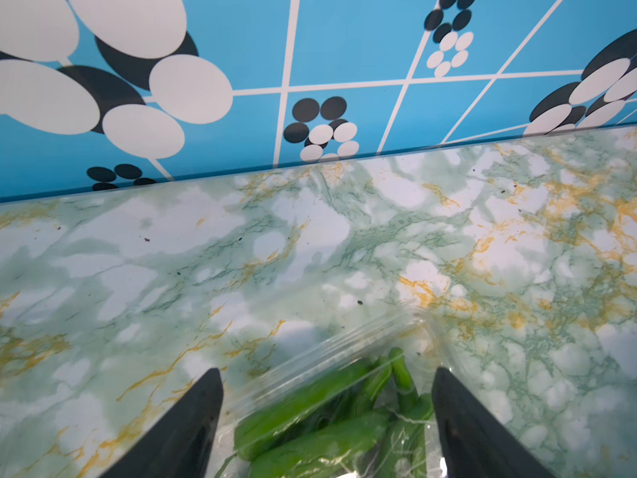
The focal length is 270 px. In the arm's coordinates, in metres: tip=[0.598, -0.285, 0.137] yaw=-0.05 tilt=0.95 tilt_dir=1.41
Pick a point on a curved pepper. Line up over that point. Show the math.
Curved pepper: pixel (307, 461)
Going straight down, the gripper lands at: (298, 379)
Error right in the image ≈ 0.004 m
Error up in the image ≈ -0.037 m
Image right, in the arm's axes = (cos(yaw), sin(yaw)) = (cos(-0.05), sin(-0.05)) = (0.999, -0.050)
Image up, in the arm's axes = (-sin(yaw), cos(yaw)) = (0.050, 0.999)
Move = error right * image right + error up * image up = 0.004 * (0.999, -0.050) + (-0.037) * (0.050, 0.999) = (0.002, -0.037) m
Target = tip + move = (0.598, -0.285) + (0.002, -0.037) = (0.600, -0.322) m
Length of the move = sqrt(0.002^2 + (-0.037)^2) = 0.037 m
Lined up already (within 0.02 m)? 0.037 >= 0.02, so no
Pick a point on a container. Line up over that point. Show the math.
Container: pixel (294, 436)
Going straight down, the gripper lands at: (298, 379)
Error right in the image ≈ -0.003 m
Error up in the image ≈ -0.029 m
Image right, in the arm's axes = (cos(yaw), sin(yaw)) = (cos(-0.05), sin(-0.05)) = (0.999, -0.050)
Image up, in the arm's axes = (-sin(yaw), cos(yaw)) = (0.050, 0.999)
Move = error right * image right + error up * image up = -0.003 * (0.999, -0.050) + (-0.029) * (0.050, 0.999) = (-0.004, -0.029) m
Target = tip + move = (0.598, -0.285) + (-0.004, -0.029) = (0.594, -0.314) m
Length of the move = sqrt((-0.004)^2 + (-0.029)^2) = 0.029 m
Lined up already (within 0.02 m)? 0.029 >= 0.02, so no
